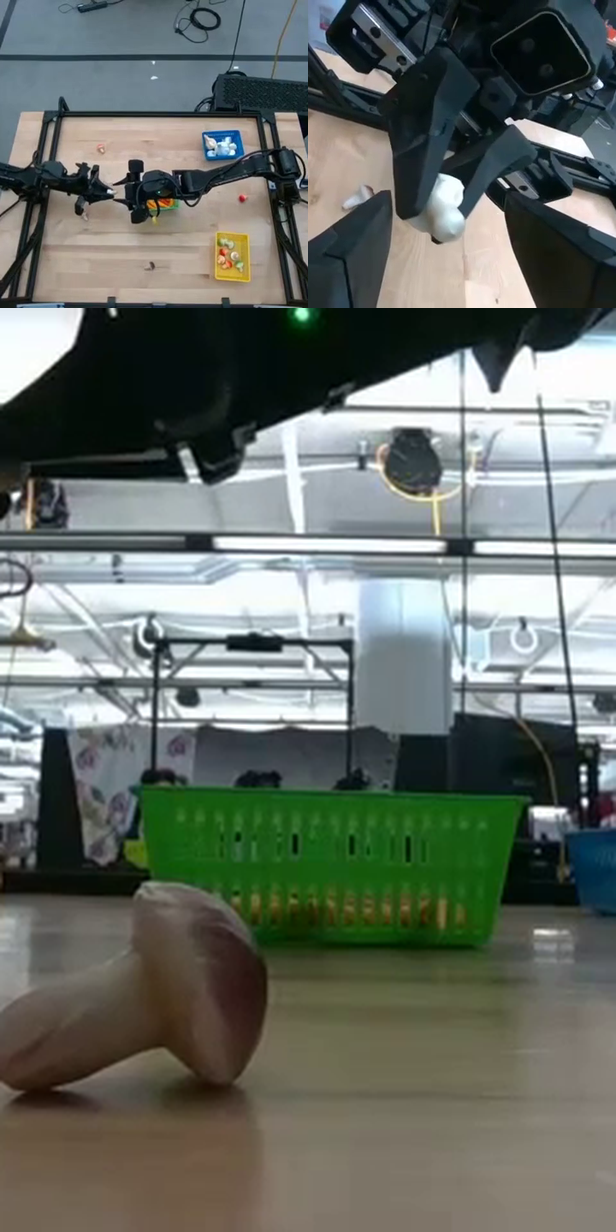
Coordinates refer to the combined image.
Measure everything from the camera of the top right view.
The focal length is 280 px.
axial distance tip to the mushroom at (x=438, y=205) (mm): 7
